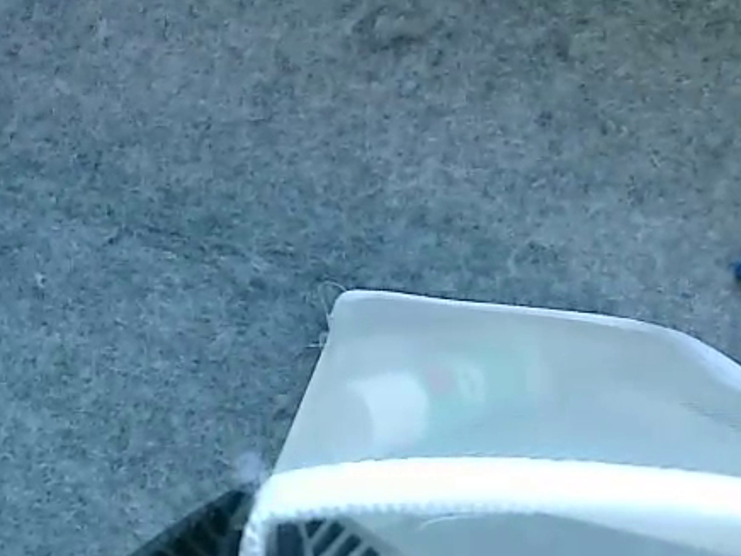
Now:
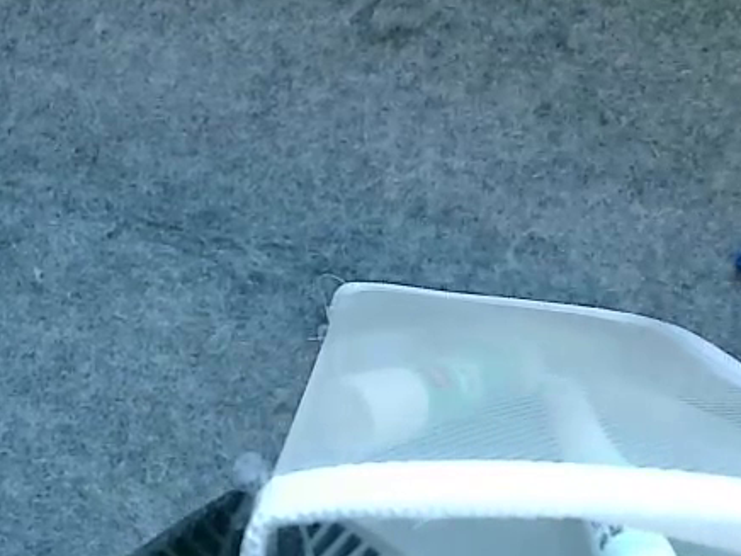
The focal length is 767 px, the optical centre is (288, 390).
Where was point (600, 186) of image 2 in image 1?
[601, 195]
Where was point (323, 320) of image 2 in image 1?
[324, 327]
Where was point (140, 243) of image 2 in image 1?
[141, 249]
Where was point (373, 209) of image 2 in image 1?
[374, 217]
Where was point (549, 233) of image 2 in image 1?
[550, 242]
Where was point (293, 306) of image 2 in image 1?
[294, 313]
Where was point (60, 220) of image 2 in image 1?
[62, 225]
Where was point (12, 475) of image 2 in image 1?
[13, 479]
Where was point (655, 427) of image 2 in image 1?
[654, 436]
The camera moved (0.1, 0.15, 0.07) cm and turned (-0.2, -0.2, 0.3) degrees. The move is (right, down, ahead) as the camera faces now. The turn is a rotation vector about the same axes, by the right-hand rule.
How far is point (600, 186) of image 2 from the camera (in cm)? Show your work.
Same point in image 1: (601, 195)
Lens distortion: small
Corrected for the turn = (601, 195) rotated by (0.2, 0.2, -0.3) degrees = (603, 190)
Shift in y = 190 − 186 = 4 px, too small to triangulate
Estimated depth ≈ 29.2 cm
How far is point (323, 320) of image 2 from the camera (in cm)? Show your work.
Same point in image 1: (324, 327)
Lens distortion: small
Corrected for the turn = (324, 327) rotated by (0.2, 0.2, -0.3) degrees = (326, 324)
Shift in y = 324 − 320 = 4 px, too small to triangulate
Estimated depth ≈ 28.7 cm
